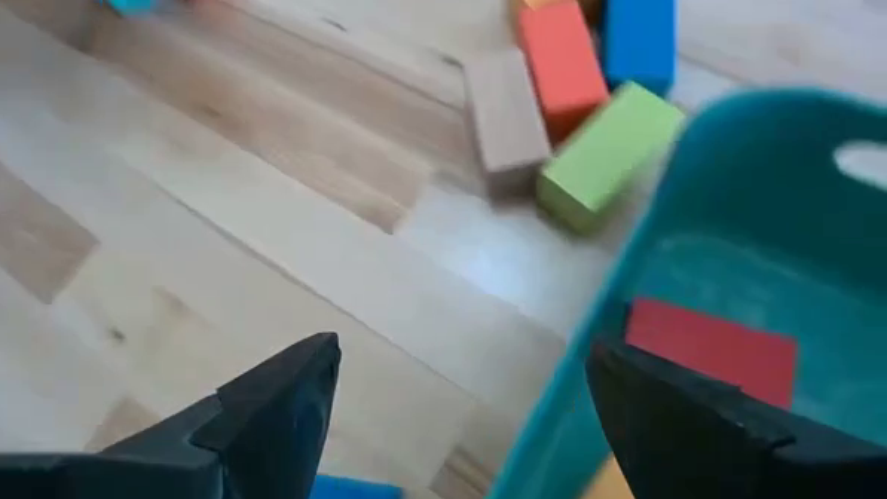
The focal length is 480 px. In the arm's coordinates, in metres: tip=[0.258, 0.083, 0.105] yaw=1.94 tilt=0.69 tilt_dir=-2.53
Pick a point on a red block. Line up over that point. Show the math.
Red block: at (712, 349)
Where the gripper would land: (492, 386)
Gap right in the image ~ 0.086 m
Gap up in the image ~ 0.011 m
Image right, in the arm's axes = (cos(yaw), sin(yaw)) = (cos(1.94), sin(1.94)) = (-0.361, 0.933)
Image up, in the arm's axes = (-sin(yaw), cos(yaw)) = (-0.933, -0.361)
Move = gap right * image right + gap up * image up = 0.086 * (-0.361, 0.933) + 0.011 * (-0.933, -0.361) = (-0.041, 0.076) m
Target = tip + move = (0.258, 0.083) + (-0.041, 0.076) = (0.217, 0.159) m
Length of the move = sqrt((-0.041)**2 + 0.076**2) = 0.086 m
Already lined up (within 0.02 m)? 0.086 >= 0.02, so no
